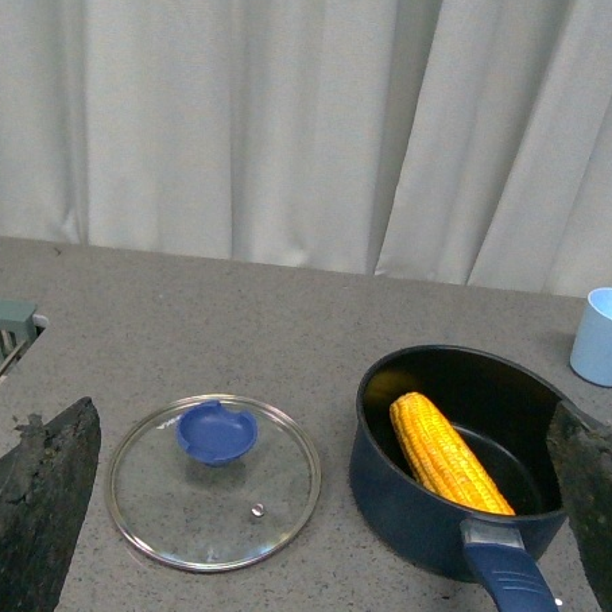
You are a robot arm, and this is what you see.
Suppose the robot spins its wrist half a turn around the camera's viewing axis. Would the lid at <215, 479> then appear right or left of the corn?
right

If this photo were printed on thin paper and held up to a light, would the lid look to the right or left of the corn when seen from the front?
left

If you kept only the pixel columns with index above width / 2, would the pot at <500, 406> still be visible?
yes

